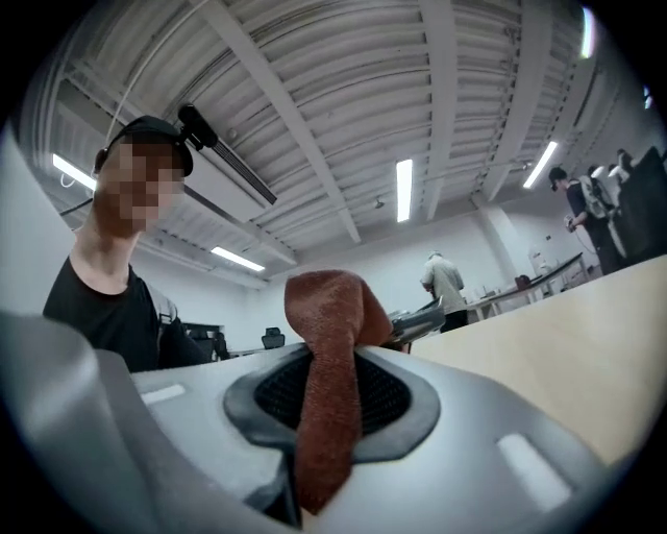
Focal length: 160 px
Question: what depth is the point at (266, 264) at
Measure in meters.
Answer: about 4.623 meters

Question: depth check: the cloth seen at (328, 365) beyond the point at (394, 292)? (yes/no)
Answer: no

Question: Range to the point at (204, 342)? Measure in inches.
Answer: about 80.7 inches

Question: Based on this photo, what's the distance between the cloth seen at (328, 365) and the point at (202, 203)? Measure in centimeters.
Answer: about 291.3 centimeters

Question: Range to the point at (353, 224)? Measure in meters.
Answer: about 3.203 meters

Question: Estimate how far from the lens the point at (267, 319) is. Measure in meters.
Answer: about 4.091 meters

